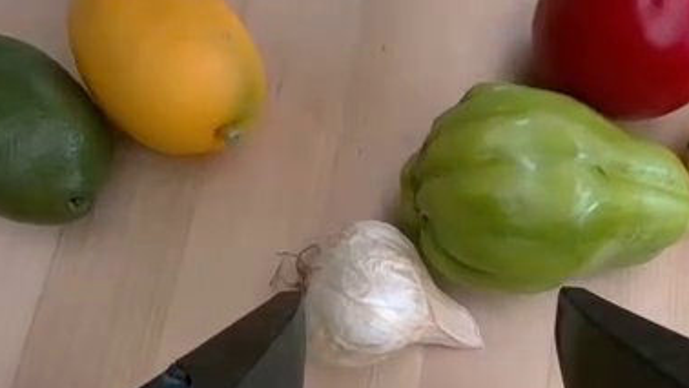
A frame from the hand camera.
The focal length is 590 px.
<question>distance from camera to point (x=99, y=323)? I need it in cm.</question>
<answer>21.5 cm</answer>
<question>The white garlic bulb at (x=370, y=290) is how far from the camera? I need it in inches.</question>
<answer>7.0 in</answer>
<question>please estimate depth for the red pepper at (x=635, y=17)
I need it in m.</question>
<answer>0.193 m</answer>
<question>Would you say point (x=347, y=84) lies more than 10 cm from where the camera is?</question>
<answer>yes</answer>
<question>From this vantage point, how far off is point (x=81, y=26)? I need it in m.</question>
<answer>0.197 m</answer>
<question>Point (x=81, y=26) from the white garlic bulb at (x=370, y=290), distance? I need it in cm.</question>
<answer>12.6 cm</answer>
